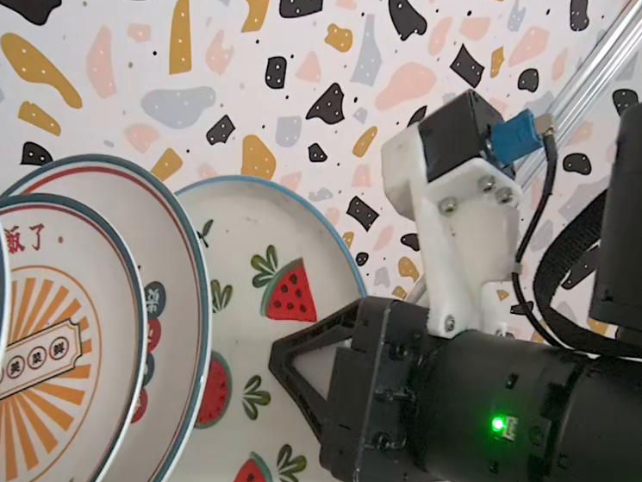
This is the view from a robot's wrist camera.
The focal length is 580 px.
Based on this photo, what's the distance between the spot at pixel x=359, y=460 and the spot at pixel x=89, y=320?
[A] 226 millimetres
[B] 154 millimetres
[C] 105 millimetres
B
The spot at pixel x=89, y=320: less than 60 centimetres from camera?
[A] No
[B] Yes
B
